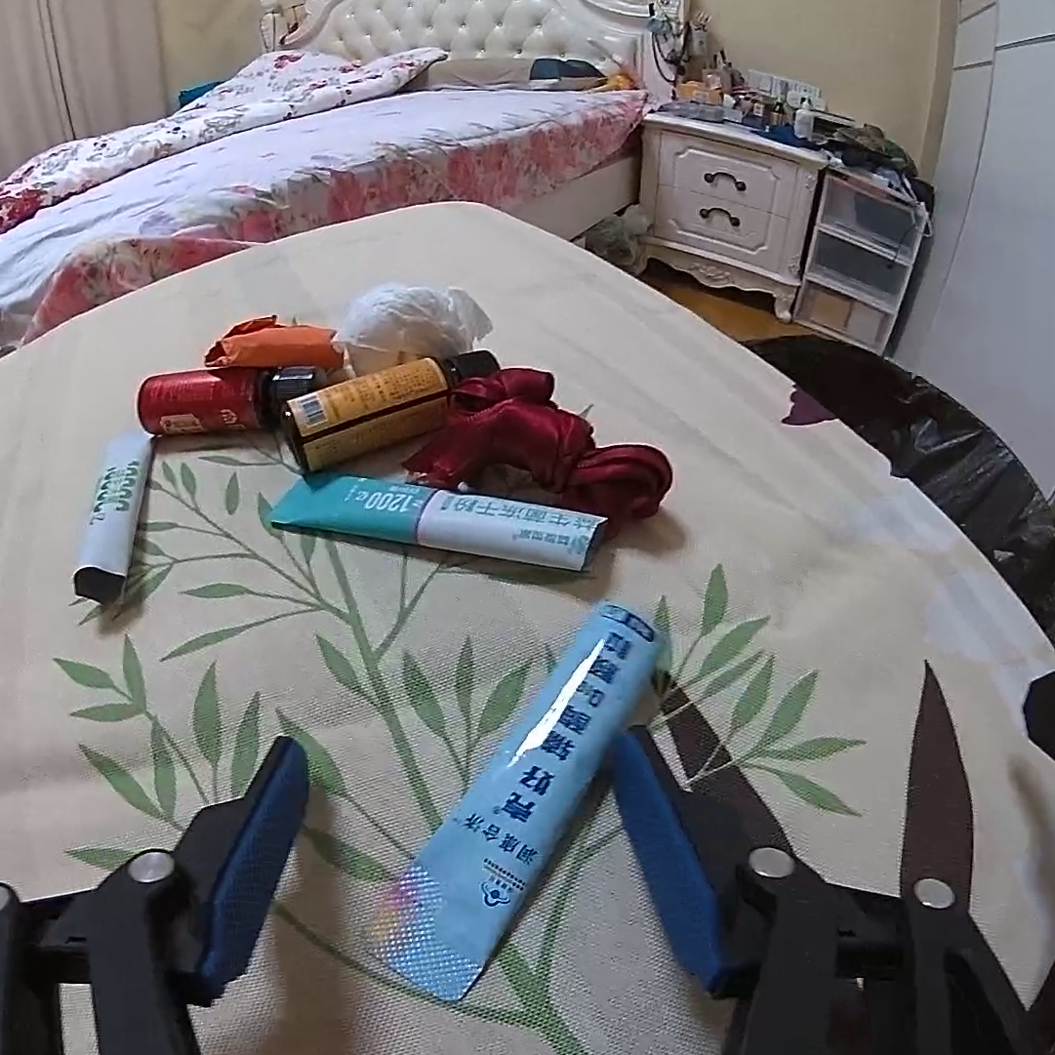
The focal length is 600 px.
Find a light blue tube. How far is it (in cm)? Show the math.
Location: (539, 801)
Opposite edges: (481, 772), (568, 826)
Span in the image = √((568 - 481)² + (826 - 772)²) = 102 px
Actual span ≈ 2.0 cm
Depth = focal length · actual span / span in the image = 600 · 2.0 / 102 = 11.8 cm
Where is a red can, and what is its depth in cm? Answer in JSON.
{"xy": [197, 401], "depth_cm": 18.8}
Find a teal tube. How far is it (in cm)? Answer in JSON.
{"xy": [441, 523], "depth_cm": 15.2}
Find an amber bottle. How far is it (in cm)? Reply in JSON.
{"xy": [368, 410], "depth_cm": 17.2}
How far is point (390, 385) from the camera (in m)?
0.174
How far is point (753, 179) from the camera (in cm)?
122.1
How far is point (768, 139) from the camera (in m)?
1.135
